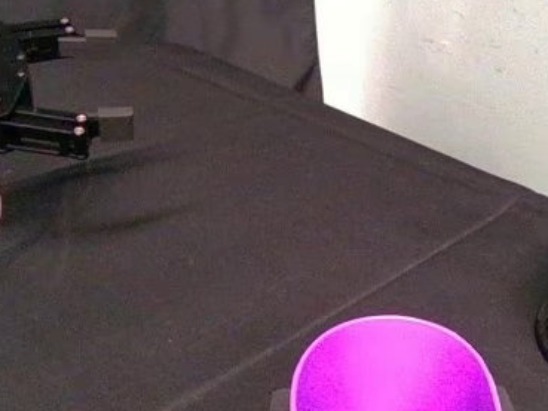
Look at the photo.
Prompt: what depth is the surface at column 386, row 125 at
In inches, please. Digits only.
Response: 37.8

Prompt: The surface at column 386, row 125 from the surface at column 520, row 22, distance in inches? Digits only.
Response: 12.1

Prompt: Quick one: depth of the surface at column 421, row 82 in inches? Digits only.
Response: 34.0

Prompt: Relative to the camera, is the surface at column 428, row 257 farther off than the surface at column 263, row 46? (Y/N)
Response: N

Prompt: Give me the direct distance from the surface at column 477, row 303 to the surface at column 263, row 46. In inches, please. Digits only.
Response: 25.5

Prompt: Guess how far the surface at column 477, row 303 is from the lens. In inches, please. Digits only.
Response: 12.8

